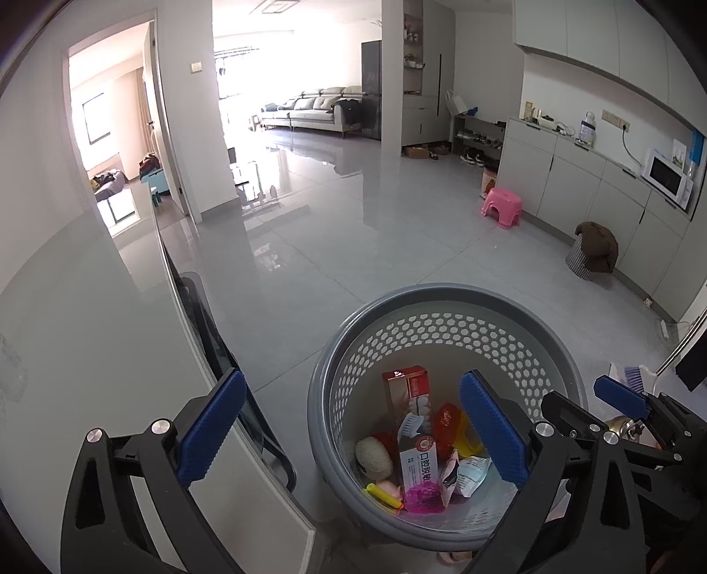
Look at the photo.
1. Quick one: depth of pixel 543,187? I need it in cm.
Approx. 161.2 centimeters.
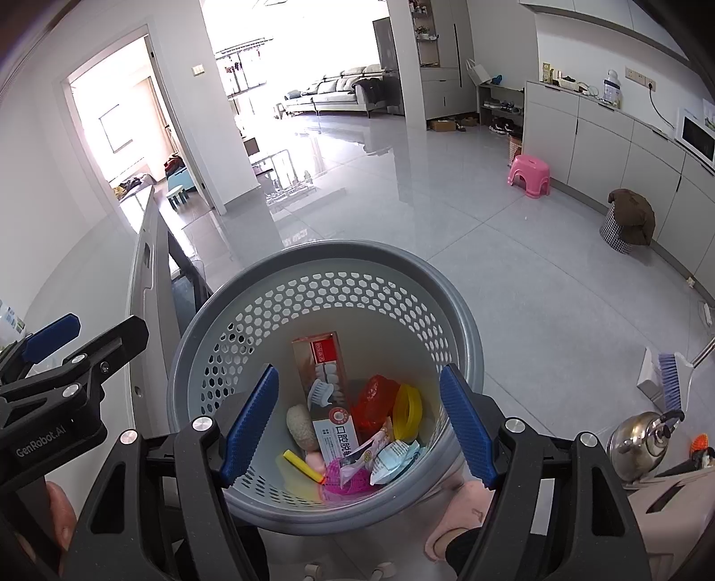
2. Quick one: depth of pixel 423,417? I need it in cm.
Approx. 30.6 centimeters.
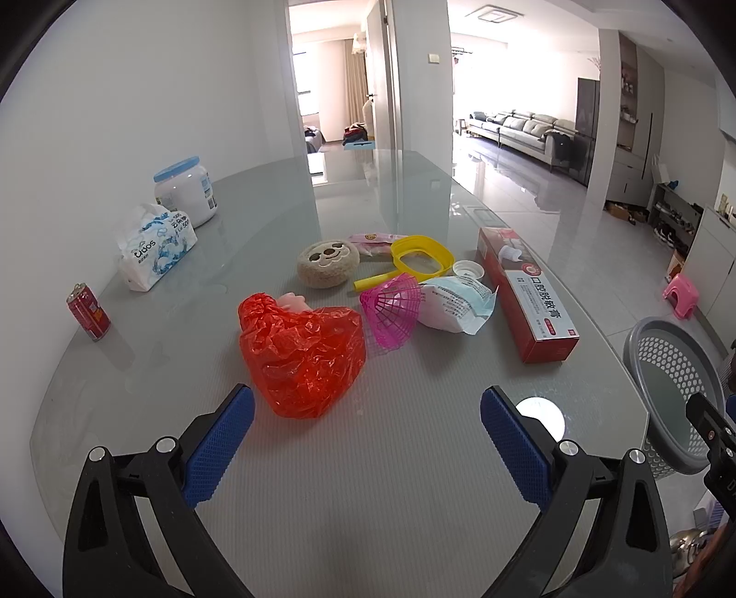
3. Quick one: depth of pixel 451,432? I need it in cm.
Approx. 20.3 centimeters.
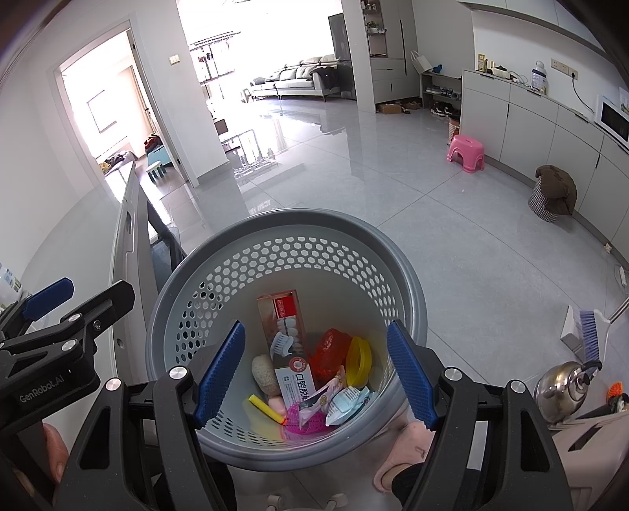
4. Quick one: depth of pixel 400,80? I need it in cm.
Approx. 258.2 centimeters.
